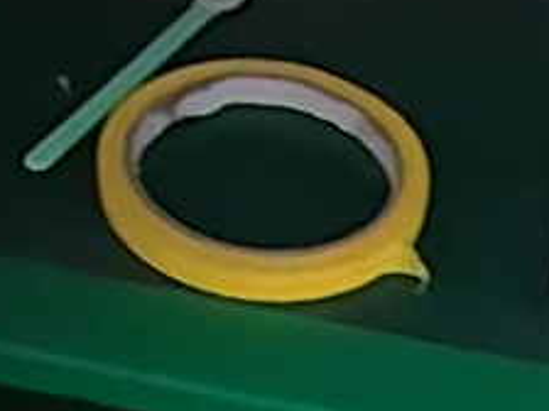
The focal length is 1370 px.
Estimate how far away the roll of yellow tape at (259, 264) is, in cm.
37.9
